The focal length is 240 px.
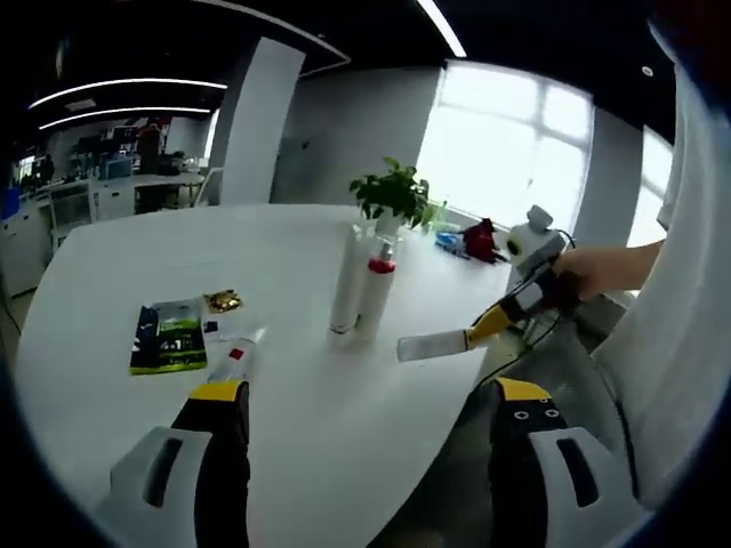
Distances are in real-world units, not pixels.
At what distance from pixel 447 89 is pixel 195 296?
290.8 cm

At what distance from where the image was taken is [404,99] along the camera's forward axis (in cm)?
227.4

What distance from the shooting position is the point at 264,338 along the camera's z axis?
318 millimetres

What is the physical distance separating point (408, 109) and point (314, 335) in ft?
9.24

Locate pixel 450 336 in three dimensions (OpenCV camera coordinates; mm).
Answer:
(92, 72, 261)

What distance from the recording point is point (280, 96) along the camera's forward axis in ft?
7.35

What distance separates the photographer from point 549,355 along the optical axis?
8.73 inches

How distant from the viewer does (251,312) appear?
0.36 metres

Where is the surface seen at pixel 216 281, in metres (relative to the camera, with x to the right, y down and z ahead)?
(-0.307, 0.016, 0.411)

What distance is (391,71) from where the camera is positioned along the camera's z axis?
2.25 meters

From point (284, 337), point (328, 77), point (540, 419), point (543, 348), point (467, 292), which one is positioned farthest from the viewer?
point (328, 77)

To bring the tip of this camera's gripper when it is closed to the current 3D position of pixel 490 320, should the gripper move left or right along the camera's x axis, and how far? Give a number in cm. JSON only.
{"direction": "right", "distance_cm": 13.6}

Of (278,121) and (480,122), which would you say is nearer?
(480,122)

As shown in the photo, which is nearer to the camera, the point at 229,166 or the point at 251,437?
the point at 251,437

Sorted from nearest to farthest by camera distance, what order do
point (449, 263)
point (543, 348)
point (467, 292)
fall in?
point (543, 348), point (467, 292), point (449, 263)

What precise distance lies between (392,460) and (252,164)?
3111 millimetres

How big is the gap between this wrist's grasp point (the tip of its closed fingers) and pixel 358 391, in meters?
0.18

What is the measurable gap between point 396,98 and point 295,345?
2.98 metres

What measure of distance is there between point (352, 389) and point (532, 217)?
1.058 ft

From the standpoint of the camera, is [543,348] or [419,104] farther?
[419,104]

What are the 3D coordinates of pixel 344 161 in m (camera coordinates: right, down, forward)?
(-0.337, -1.432, 2.850)

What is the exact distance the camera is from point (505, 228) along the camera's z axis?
207.2cm

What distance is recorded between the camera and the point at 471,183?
2.19 meters

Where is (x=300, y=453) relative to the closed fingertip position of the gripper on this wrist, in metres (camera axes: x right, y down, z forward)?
(-0.065, 0.125, 0.055)

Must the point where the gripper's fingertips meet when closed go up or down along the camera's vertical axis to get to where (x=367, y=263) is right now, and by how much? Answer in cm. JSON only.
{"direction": "up", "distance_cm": 6.4}

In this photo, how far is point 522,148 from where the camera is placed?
5.936 ft

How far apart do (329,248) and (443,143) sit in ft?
7.13
